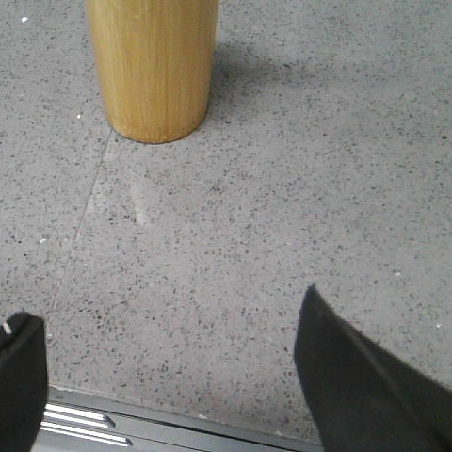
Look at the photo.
(1) How much does the wrist need to advance for the fingertips to be even with the tan bamboo holder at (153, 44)?
1: 8 centimetres
2: 12 centimetres
3: 18 centimetres
4: 29 centimetres
Solution: 3
(2) Aligning with the tan bamboo holder. Lateral correction? Vertical correction?
1: 1 centimetre left, 7 centimetres up
2: 1 centimetre left, 7 centimetres down
Solution: 1
